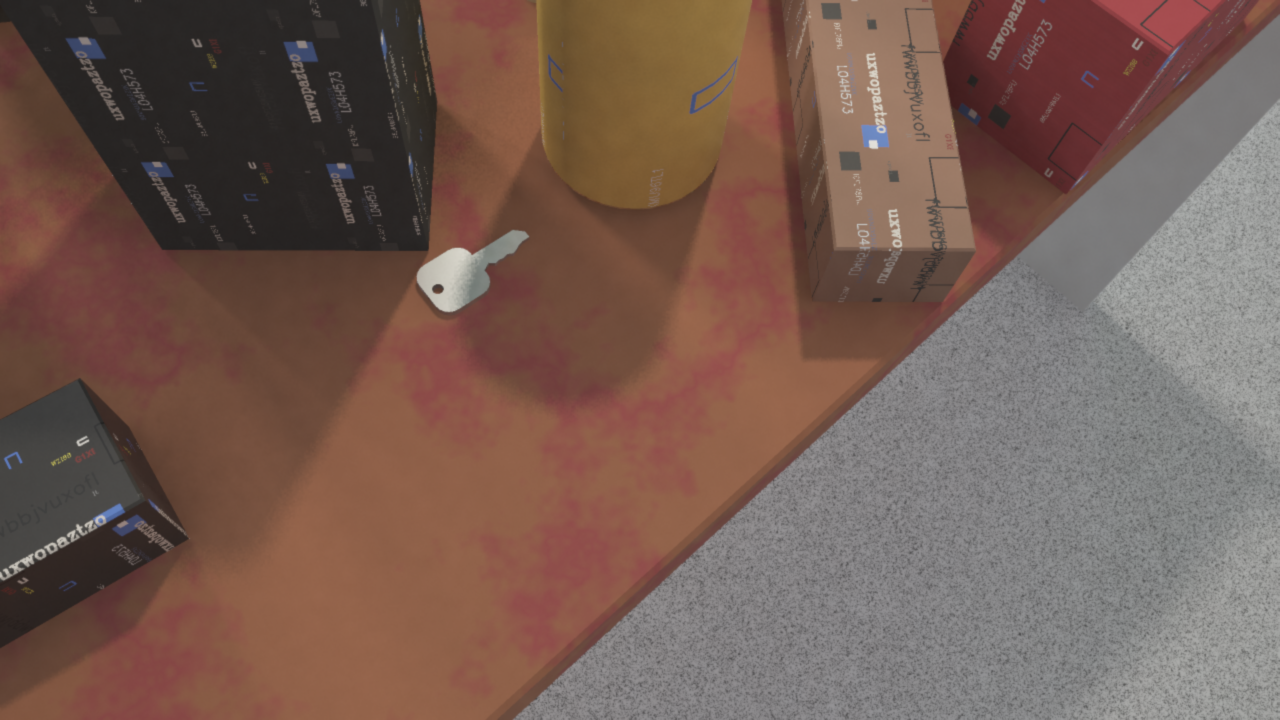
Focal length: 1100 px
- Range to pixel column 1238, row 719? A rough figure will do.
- That's 42 in.
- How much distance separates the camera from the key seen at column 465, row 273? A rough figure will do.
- Close to 15 in.
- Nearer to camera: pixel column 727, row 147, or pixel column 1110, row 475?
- Closer: pixel column 727, row 147
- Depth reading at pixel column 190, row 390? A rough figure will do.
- Its depth is about 14 in.
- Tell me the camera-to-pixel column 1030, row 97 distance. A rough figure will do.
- That's 15 in.
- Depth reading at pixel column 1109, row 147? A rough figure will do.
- About 16 in.
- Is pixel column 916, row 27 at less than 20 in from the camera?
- yes
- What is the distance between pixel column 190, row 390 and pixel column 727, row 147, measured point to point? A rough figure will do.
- It's about 8 in.
